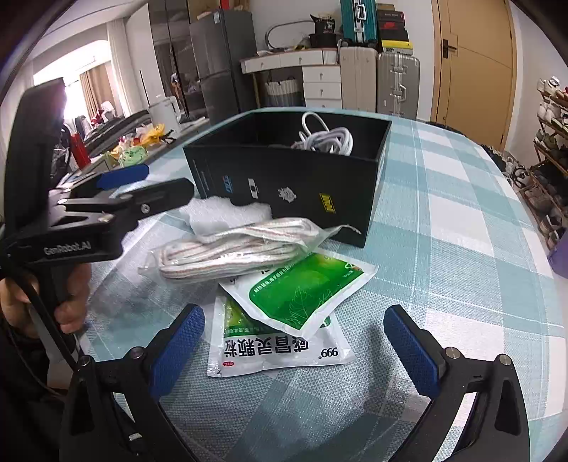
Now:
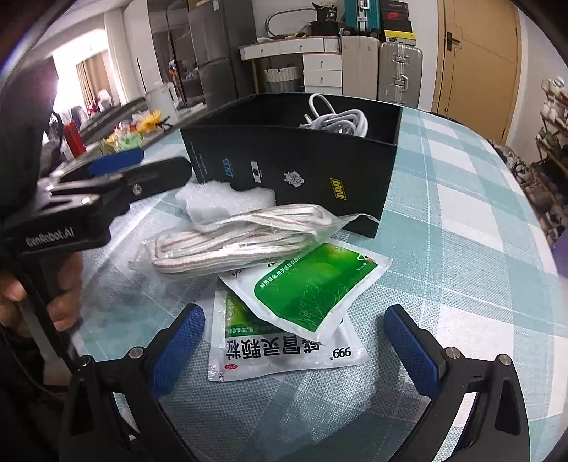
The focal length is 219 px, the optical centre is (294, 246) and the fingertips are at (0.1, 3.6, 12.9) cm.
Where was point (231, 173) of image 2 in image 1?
[231, 190]
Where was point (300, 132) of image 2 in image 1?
[292, 152]
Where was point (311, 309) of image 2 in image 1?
[298, 311]
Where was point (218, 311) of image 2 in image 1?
[218, 314]
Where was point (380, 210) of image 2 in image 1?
[366, 221]
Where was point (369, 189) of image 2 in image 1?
[355, 203]
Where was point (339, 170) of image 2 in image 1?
[327, 185]
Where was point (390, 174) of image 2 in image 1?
[374, 188]
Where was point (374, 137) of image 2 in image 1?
[360, 154]
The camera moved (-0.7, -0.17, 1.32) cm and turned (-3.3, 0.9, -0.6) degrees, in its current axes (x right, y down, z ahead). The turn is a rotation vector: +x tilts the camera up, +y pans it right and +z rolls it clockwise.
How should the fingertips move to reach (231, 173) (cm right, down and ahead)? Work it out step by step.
In image 1: (231, 190)
Lens distortion: small
Without the rotation = (231, 190) rotated by (3.3, -0.9, 0.6) degrees = (227, 175)
Parallax in x = 227 - 231 = -4 px, too small to triangulate
Depth: about 16.9 cm
Right of the camera: about -5.2 cm
Down from the camera: about -6.0 cm
Offset = (right, down, depth) - fingertips = (-5.2, -6.0, 16.9) - (0.1, 3.6, 12.9) = (-5.3, -9.6, 4.0) cm
Between the fingers? no
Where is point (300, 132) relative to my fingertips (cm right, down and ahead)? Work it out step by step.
In image 1: (292, 152)
Lens distortion: too large to triangulate
Depth: about 11.7 cm
Right of the camera: about 0.4 cm
Down from the camera: about -6.7 cm
Offset = (right, down, depth) - fingertips = (0.4, -6.7, 11.7) - (0.1, 3.6, 12.9) = (0.3, -10.3, -1.2) cm
Between the fingers? no
